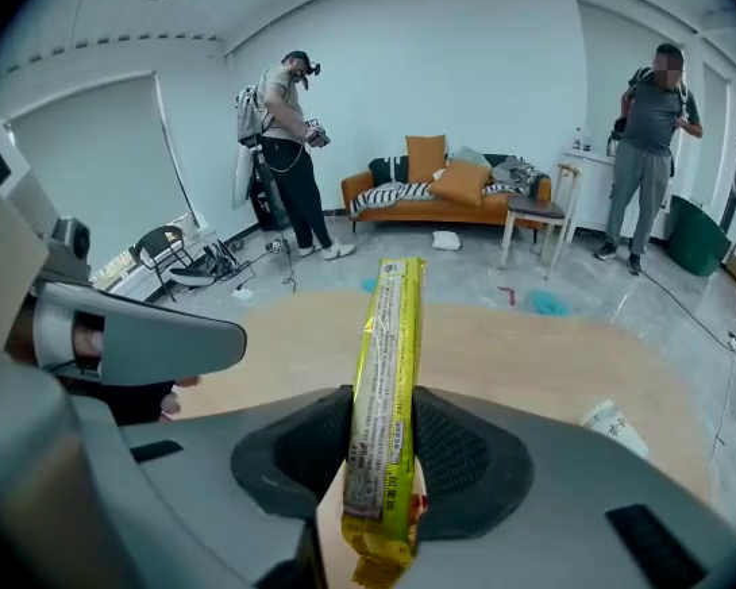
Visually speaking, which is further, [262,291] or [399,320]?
[262,291]

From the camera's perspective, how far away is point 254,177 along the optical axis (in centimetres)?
225.0

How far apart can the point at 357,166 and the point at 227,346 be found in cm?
248.3

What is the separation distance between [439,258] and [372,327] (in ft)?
4.520

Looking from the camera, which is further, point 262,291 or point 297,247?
point 297,247

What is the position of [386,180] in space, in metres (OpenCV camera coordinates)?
(0.188, -1.210, 1.978)

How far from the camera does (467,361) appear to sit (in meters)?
0.291

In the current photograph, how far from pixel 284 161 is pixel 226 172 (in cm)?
182.4

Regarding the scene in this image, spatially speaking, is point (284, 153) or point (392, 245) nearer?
point (284, 153)

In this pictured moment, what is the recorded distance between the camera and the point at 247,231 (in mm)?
2708

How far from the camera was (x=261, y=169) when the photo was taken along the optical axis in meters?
2.083

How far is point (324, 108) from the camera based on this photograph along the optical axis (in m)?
1.768

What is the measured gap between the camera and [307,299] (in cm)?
49.3

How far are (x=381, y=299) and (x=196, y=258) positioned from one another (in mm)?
2918

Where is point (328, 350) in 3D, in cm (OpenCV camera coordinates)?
(-7.1, 10.1, 36.0)

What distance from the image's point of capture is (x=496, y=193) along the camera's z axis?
1284mm

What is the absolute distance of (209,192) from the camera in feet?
6.911
